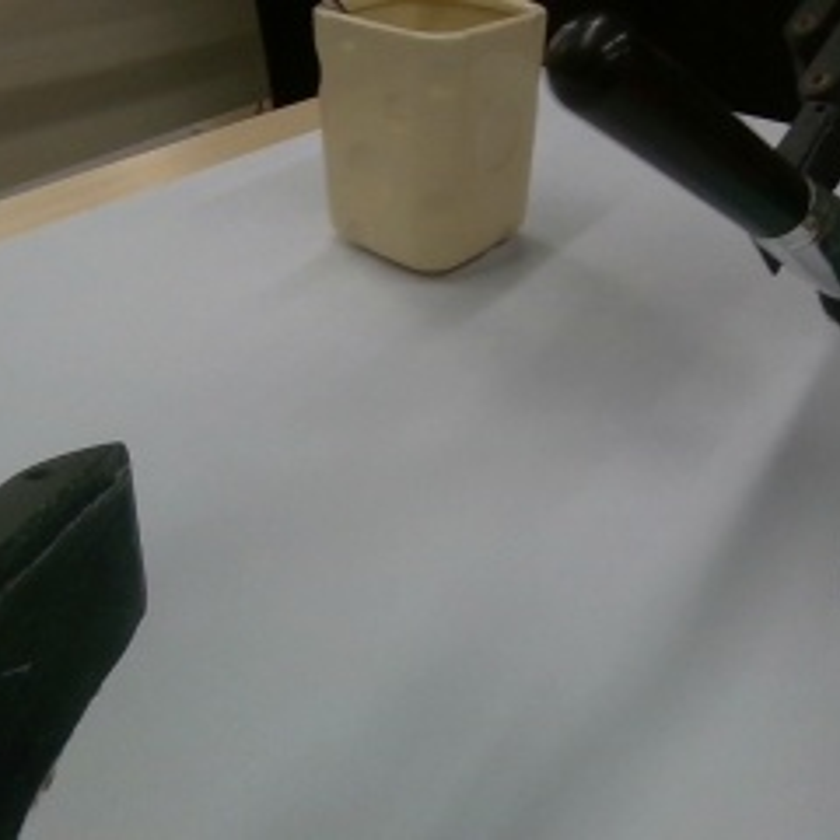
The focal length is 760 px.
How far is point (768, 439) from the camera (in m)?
0.28
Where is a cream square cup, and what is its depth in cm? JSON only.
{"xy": [428, 103], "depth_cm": 30.9}
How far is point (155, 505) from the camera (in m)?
0.25
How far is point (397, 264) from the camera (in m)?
0.37
